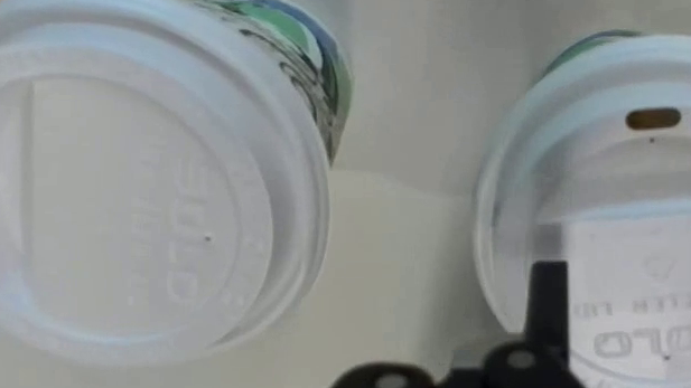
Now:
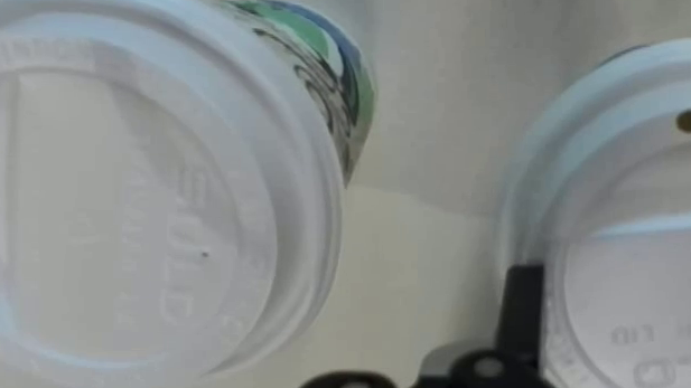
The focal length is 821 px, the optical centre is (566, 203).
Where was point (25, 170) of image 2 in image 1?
[40, 166]
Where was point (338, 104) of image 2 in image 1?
[320, 96]
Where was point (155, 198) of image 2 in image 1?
[160, 189]
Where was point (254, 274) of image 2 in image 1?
[253, 255]
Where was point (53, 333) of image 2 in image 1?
[69, 313]
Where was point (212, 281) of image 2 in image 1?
[214, 262]
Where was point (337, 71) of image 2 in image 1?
[317, 63]
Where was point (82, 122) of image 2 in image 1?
[92, 122]
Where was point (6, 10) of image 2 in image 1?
[17, 22]
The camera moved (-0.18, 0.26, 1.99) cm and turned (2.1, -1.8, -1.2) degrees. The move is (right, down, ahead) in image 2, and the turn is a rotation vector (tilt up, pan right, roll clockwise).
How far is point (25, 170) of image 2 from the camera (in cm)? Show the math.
Match in image 1: (40, 166)
Lens distortion: small
With the camera's turn undone = (40, 166) rotated by (-2.1, 1.8, 1.2) degrees = (77, 186)
Disparity in x = 77 - 25 = 52 px
Pixels from centre = 77 - 566 = -489 px
Depth = (focal length * move right - pixels from centre * move ahead) / disparity = (821 * (-0.18) - (-489) * 1.99) / 52 = (-147.78 - (-973.11)) / 52 = 825.33 / 52 = 15.9 cm
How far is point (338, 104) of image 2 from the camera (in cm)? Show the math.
Match in image 1: (320, 96)
Lens distortion: small
With the camera's turn undone = (320, 96) rotated by (-2.1, 1.8, 1.2) degrees = (351, 122)
Disparity in y = 122 - 104 = 18 px
Pixels from centre = 122 - 203 = -81 px
Depth = (focal length * move down - pixels from centre * move ahead) / disparity = (821 * 0.26 - (-81) * 1.99) / 18 = (213.46 - (-161.19)) / 18 = 374.65 / 18 = 20.8 cm
